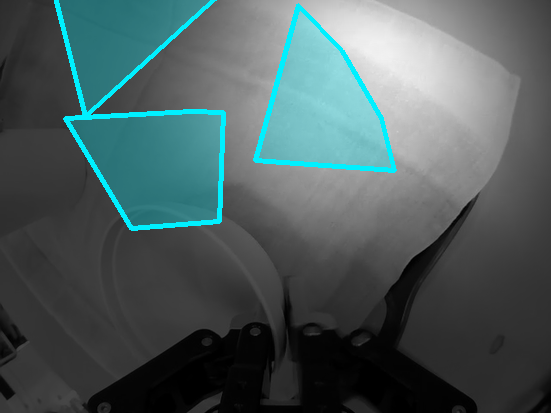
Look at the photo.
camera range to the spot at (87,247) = 8.8 inches.
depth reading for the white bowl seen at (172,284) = 6.6 inches.
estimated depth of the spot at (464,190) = 5.3 inches.
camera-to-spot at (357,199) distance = 6.4 inches.
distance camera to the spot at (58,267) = 9.3 inches.
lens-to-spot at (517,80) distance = 5.4 inches.
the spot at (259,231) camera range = 7.1 inches.
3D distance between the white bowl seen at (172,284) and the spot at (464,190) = 6.4 inches.
